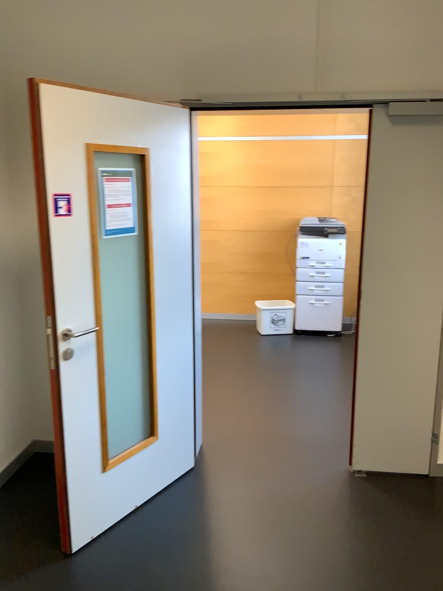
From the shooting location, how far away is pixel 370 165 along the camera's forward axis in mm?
2729

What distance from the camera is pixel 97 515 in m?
2.52

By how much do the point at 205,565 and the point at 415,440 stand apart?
1.38m

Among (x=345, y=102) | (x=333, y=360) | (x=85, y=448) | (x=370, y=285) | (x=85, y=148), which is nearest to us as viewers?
(x=85, y=148)

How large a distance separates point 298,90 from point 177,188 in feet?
2.55

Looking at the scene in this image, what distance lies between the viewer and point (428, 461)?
9.86ft

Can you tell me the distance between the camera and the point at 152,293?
104 inches

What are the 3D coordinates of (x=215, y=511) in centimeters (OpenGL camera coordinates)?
(-3, -109, -270)

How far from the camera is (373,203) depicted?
275 centimetres

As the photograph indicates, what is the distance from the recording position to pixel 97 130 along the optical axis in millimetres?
2225

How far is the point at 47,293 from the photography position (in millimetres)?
2146

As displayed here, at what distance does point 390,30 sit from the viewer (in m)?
2.59

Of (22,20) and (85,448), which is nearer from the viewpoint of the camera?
(85,448)

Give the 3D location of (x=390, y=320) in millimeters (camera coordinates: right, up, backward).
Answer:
(910, -136, -2867)

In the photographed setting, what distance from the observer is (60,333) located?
7.19 feet

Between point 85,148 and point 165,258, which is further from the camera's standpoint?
point 165,258

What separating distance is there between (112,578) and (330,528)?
1025 mm

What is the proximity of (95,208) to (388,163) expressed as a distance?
4.85 ft

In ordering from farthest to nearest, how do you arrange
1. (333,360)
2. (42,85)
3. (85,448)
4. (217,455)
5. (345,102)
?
1. (333,360)
2. (217,455)
3. (345,102)
4. (85,448)
5. (42,85)

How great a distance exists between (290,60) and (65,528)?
8.07ft

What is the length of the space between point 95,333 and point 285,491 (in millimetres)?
1369

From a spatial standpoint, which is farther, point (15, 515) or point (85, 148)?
point (15, 515)

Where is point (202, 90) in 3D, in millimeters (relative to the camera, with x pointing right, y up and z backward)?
(-95, 1053, -2737)
